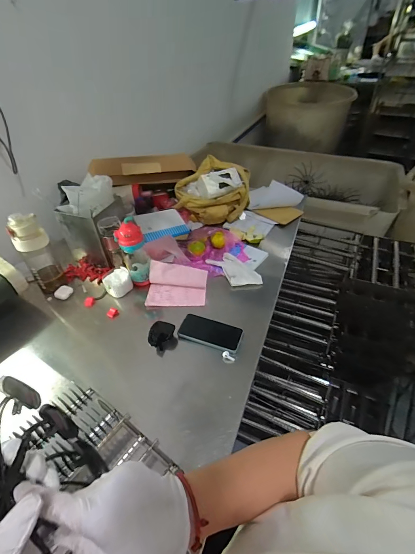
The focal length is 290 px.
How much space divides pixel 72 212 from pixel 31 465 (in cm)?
76.5

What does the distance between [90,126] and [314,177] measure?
1.36m

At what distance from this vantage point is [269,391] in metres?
1.19

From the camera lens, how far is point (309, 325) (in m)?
1.14

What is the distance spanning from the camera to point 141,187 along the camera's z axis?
110.0 centimetres

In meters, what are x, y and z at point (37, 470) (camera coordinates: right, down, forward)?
(-0.171, 0.194, 0.293)

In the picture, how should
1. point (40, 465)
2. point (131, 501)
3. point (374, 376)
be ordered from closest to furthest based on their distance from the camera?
point (131, 501), point (40, 465), point (374, 376)

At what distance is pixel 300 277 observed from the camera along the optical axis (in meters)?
1.23

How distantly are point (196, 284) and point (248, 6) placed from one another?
2192 millimetres

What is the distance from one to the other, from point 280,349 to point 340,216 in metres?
0.75

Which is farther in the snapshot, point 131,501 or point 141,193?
point 141,193

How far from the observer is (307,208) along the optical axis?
1631 mm

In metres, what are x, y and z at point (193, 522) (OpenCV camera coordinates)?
(-0.013, 0.229, 0.273)

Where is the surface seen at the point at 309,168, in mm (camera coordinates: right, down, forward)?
(635, -679, 1830)

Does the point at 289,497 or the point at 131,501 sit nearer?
the point at 131,501

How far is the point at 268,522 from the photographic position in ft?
0.96

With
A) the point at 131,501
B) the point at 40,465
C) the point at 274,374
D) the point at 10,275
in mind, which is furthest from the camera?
the point at 274,374

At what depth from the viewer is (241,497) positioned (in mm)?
312

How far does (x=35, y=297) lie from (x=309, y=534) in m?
0.92

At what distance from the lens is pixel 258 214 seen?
3.853ft

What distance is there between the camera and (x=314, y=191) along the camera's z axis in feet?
6.22

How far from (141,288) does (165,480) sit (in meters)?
0.66

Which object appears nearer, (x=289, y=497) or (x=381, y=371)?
(x=289, y=497)
